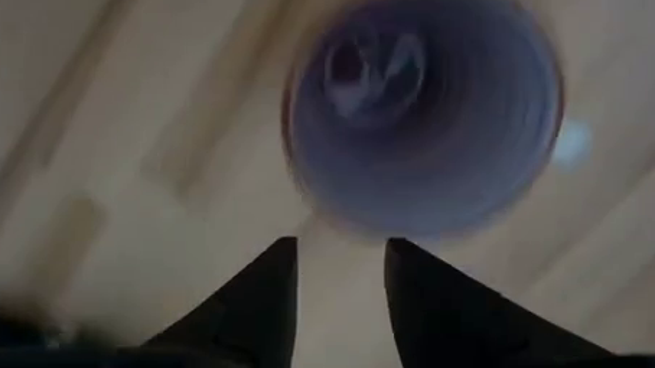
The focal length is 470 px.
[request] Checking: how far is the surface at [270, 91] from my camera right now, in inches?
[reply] That's 9.5 inches.
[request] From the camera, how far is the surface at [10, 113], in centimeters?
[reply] About 23.7 centimeters.
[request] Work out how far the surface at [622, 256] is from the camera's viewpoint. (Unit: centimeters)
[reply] 29.3 centimeters.
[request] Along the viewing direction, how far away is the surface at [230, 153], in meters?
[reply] It's 0.253 meters away.
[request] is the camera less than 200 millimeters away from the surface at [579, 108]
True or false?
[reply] False
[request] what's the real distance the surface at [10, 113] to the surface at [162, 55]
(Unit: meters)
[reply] Somewhere around 0.089 meters.
